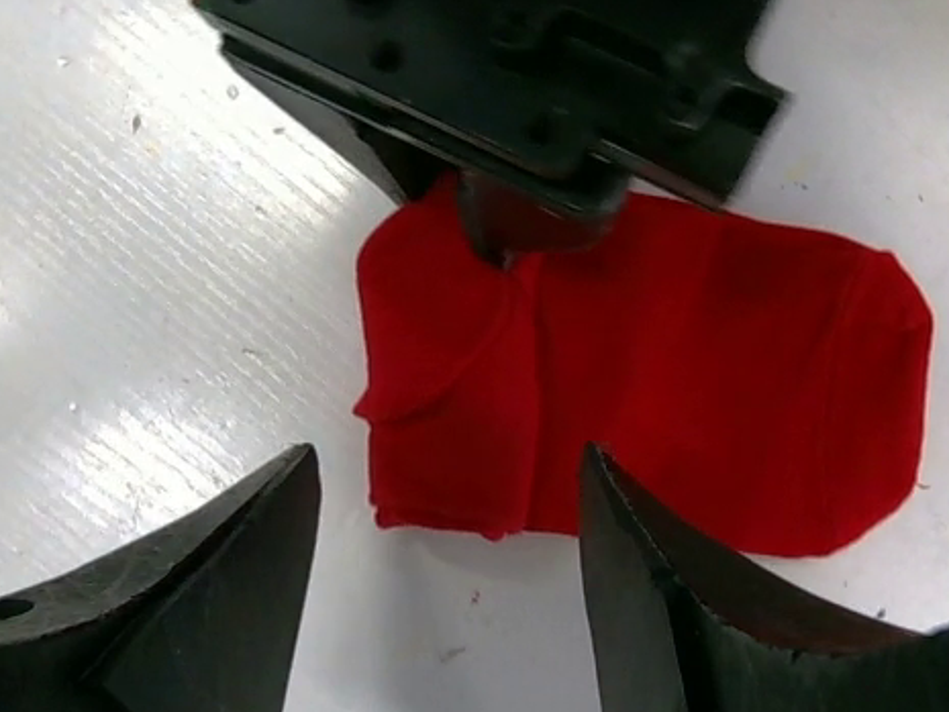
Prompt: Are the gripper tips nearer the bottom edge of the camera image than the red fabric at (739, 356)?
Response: Yes.

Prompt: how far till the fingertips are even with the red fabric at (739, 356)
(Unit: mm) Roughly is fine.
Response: 47 mm.

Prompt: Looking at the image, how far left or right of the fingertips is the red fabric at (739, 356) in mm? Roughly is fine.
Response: Right 69 mm.

